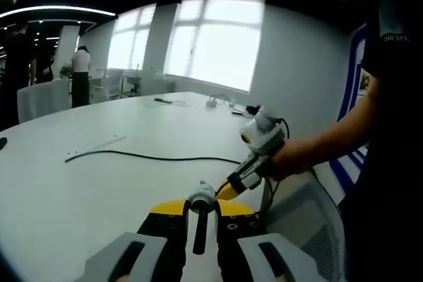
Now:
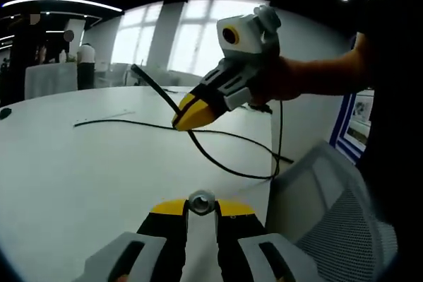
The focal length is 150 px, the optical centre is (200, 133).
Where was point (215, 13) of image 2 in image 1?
[209, 13]
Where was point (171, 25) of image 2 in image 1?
[165, 28]
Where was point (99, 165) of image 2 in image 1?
[93, 211]
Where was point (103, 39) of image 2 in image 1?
[98, 44]
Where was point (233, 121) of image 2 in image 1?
[228, 136]
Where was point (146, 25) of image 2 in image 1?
[140, 28]
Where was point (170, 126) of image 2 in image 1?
[161, 155]
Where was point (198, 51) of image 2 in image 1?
[193, 54]
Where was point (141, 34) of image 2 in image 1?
[136, 38]
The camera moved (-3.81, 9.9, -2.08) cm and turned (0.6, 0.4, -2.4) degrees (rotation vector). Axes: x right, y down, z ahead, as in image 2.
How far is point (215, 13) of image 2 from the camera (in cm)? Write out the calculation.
Same point in image 1: (209, 13)
Lens distortion: too large to triangulate
Estimated depth ~ 223.7 cm
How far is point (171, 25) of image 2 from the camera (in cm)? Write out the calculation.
Same point in image 1: (165, 28)
Lens distortion: too large to triangulate
Estimated depth ~ 271.6 cm
